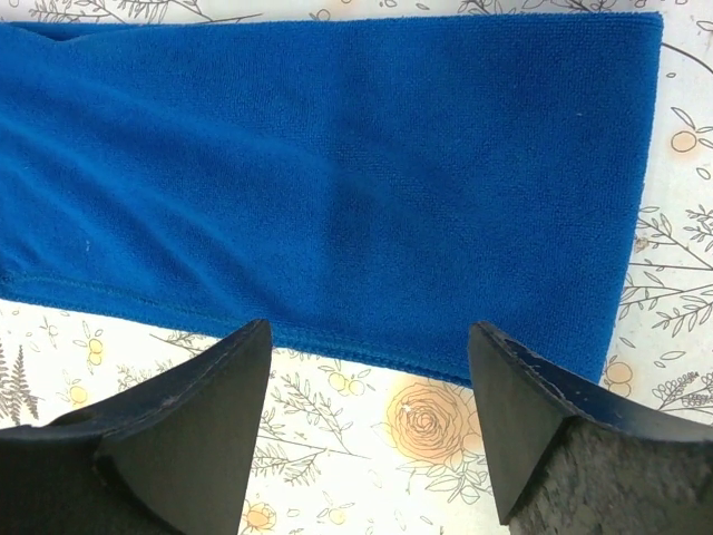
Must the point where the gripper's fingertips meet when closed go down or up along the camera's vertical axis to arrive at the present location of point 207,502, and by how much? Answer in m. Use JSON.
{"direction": "down", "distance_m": 0.027}

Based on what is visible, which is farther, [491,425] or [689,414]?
[689,414]

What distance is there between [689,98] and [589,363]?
11.0 centimetres

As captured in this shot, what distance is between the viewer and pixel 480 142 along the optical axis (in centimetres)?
19.0

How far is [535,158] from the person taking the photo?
0.184m

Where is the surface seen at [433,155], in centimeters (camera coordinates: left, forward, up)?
(-3.2, 19.8, 4.6)

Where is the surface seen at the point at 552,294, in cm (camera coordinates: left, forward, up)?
(-8.0, 19.4, -1.1)

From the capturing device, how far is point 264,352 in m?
0.141

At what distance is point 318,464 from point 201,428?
0.180 meters

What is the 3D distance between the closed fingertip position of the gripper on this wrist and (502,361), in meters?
0.051

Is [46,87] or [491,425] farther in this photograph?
[46,87]

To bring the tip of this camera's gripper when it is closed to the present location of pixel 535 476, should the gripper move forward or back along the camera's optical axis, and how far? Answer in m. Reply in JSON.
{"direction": "back", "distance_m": 0.063}

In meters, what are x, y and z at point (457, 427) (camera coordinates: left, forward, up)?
(-0.048, 0.228, -0.076)

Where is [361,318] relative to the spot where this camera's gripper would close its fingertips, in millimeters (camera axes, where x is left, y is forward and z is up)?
(1, 77, -5)

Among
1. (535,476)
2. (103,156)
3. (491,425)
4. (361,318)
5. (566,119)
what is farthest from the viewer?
(103,156)

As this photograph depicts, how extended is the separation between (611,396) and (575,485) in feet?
0.075

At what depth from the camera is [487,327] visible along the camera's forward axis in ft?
0.439

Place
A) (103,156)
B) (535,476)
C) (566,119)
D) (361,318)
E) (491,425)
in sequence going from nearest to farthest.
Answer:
(535,476) → (491,425) → (566,119) → (361,318) → (103,156)

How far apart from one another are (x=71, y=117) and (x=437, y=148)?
0.611 ft

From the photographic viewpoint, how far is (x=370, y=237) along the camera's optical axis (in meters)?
0.215

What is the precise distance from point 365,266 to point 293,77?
0.088 m

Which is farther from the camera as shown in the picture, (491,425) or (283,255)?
(283,255)

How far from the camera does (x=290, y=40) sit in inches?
8.16

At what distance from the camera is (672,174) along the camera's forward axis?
0.186 metres

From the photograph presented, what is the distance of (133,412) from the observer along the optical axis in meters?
0.079

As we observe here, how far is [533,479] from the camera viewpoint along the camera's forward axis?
88mm

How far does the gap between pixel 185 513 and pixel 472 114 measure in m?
0.164
